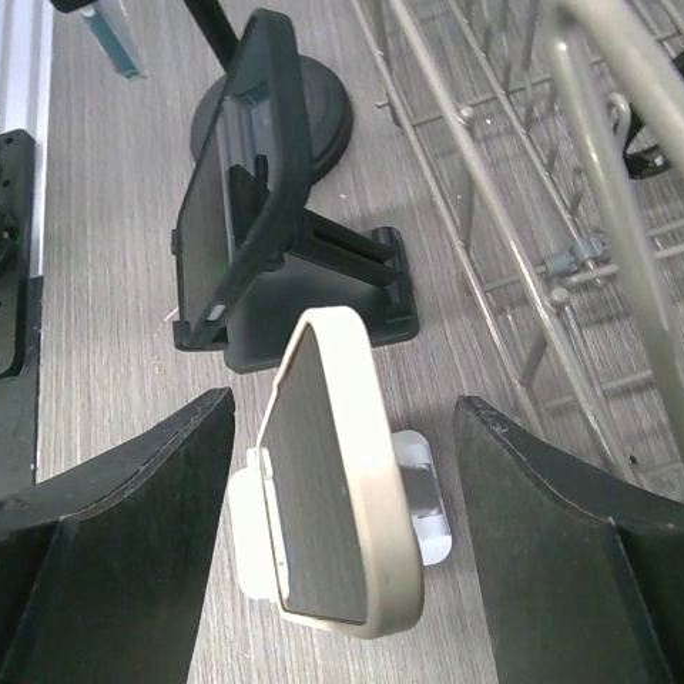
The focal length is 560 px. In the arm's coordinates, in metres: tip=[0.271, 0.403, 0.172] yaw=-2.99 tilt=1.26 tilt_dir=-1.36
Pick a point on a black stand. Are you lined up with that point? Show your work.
Black stand: at (335, 267)
Going straight down, the gripper lands at: (340, 408)
Offset right in the picture ≈ -0.021 m
Offset up in the picture ≈ 0.093 m
Picture right, in the arm's axes = (cos(yaw), sin(yaw)) = (cos(-2.99), sin(-2.99)) = (-0.989, -0.151)
Picture up, in the arm's axes = (-sin(yaw), cos(yaw)) = (0.151, -0.989)
Move = offset right × picture right + offset up × picture up = -0.021 × (-0.989, -0.151) + 0.093 × (0.151, -0.989) = (0.035, -0.089) m
Target = tip + move = (0.271, 0.403) + (0.035, -0.089) = (0.306, 0.314) m
Length of the move = √(0.035² + (-0.089)²) = 0.096 m
Lined up (within 0.02 m)? 0.096 ≥ 0.02, so no
